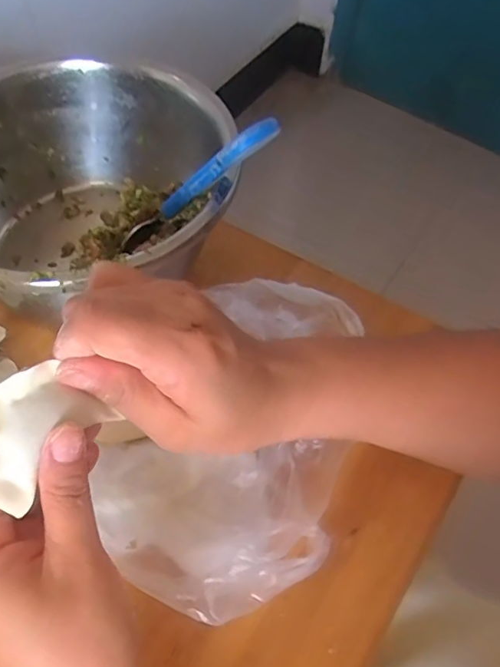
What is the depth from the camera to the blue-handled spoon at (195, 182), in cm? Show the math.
Edge pixels: (121, 245), (277, 119)
Actual span across the line of sight ≈ 12.4 cm
Apparent span = √((277 − 121)² + (245 − 119)²) = 201 px
Focal length ≈ 520 px
Depth = focal length × actual span ÷ apparent span = 520 × 12.4 ÷ 201 = 32.1 cm
